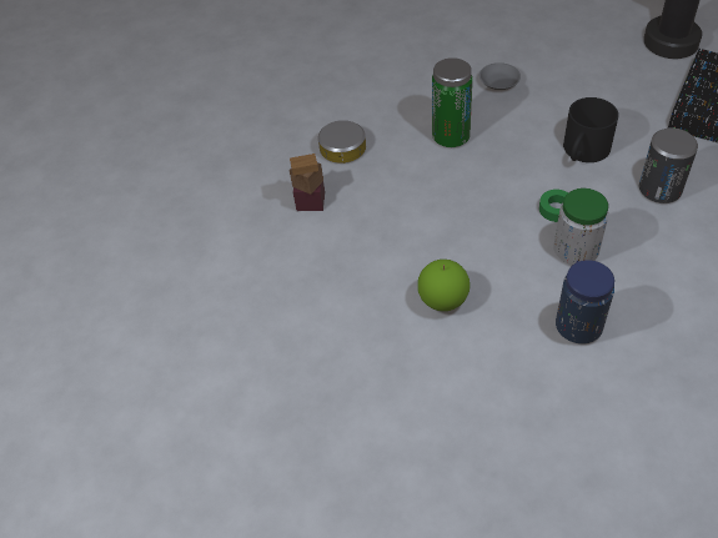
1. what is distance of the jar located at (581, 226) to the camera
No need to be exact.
The camera is 1.2 m from the jar located at (581, 226).
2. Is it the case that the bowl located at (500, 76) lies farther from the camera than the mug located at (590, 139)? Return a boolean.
True
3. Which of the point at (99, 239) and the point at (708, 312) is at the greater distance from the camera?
The point at (99, 239) is deeper.
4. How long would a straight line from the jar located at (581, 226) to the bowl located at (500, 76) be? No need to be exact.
Close to 0.5 m.
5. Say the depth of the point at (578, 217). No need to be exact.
I'd say 1.2 m.
